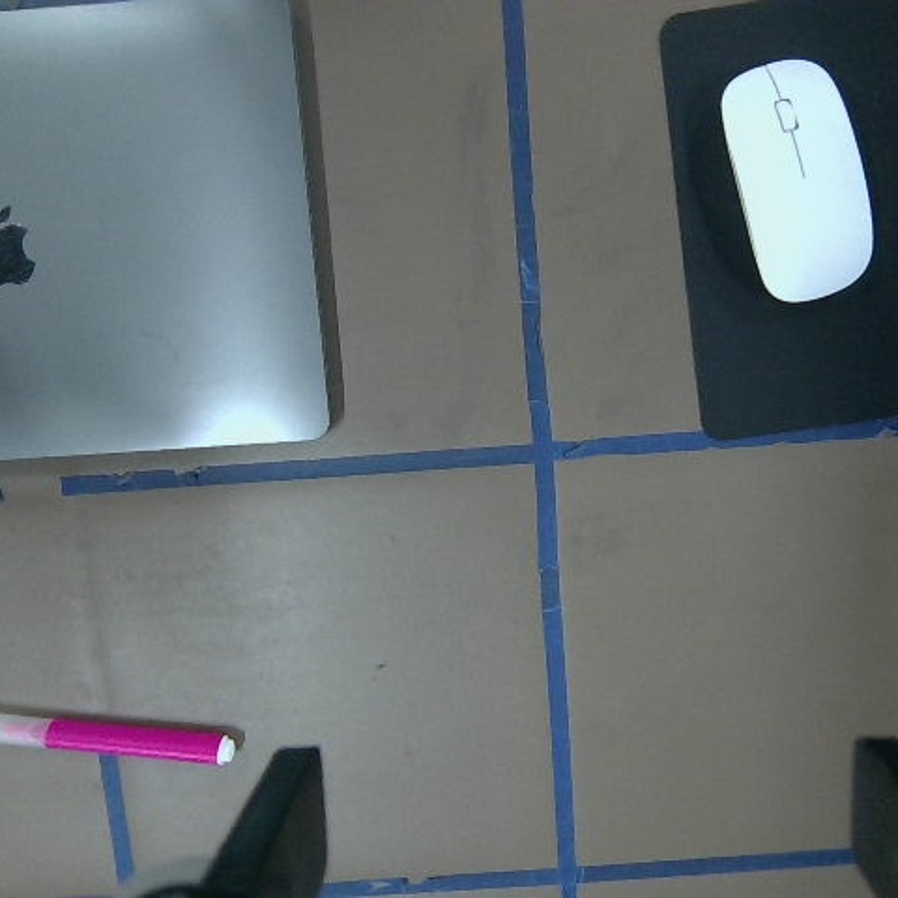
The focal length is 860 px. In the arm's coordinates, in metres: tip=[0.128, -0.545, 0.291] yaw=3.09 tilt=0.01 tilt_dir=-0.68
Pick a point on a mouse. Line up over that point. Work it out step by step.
Mouse: at (786, 122)
Where the gripper would land: (548, 511)
Offset right in the image ≈ 0.113 m
Offset up in the image ≈ 0.187 m
Image right, in the arm's axes = (cos(yaw), sin(yaw)) = (cos(3.09), sin(3.09)) = (-0.999, 0.052)
Image up, in the arm's axes = (-sin(yaw), cos(yaw)) = (-0.052, -0.999)
Move = offset right × image right + offset up × image up = 0.113 × (-0.999, 0.052) + 0.187 × (-0.052, -0.999) = (-0.123, -0.181) m
Goal = tip + move = (0.128, -0.545) + (-0.123, -0.181) = (0.005, -0.726) m
Distance to move = √((-0.123)² + (-0.181)²) = 0.219 m
Lined up before the move (within 0.02 m)? 0.219 ≥ 0.02, so no
